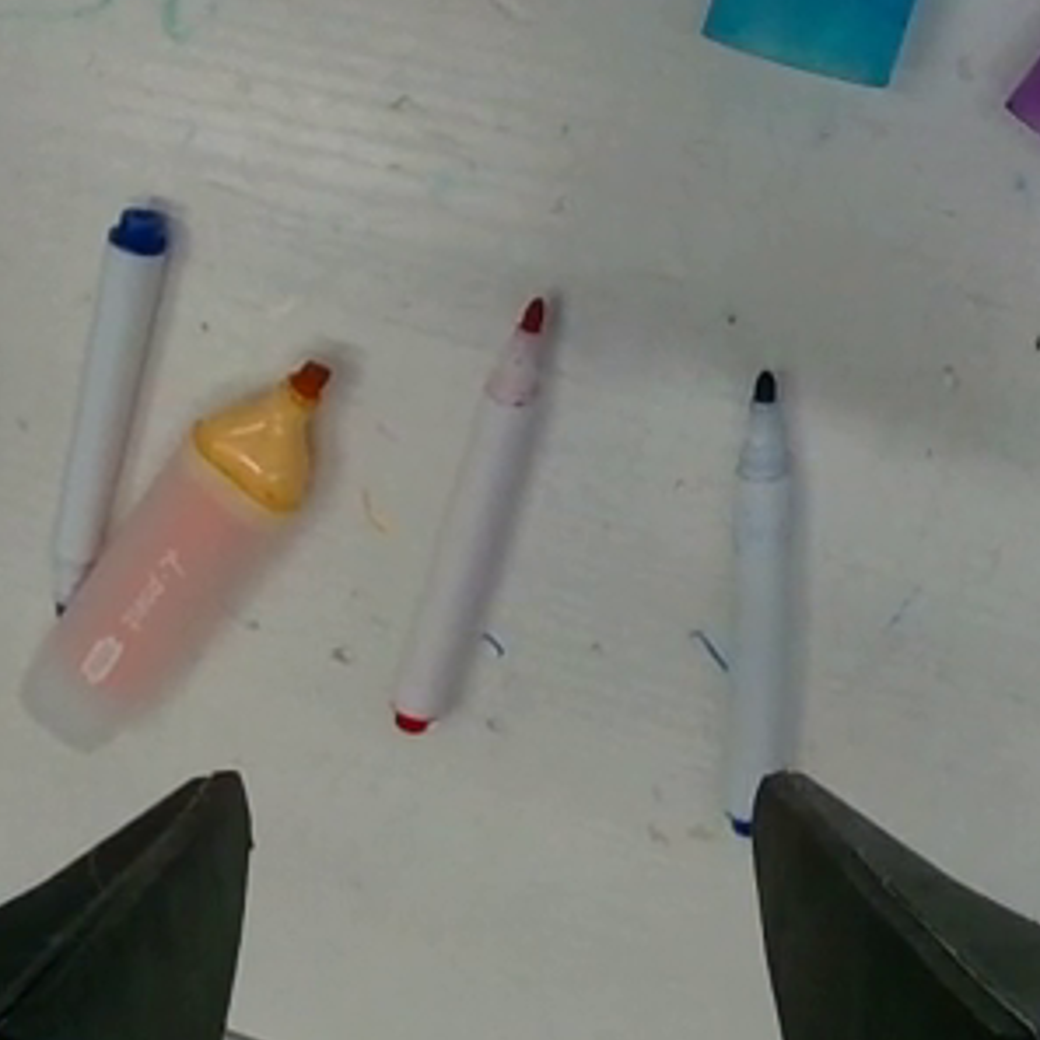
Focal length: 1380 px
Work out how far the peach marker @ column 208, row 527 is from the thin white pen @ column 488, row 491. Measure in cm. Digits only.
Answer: 5.0
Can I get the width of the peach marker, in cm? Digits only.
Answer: 2.5
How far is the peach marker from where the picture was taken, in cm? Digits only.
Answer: 24.4
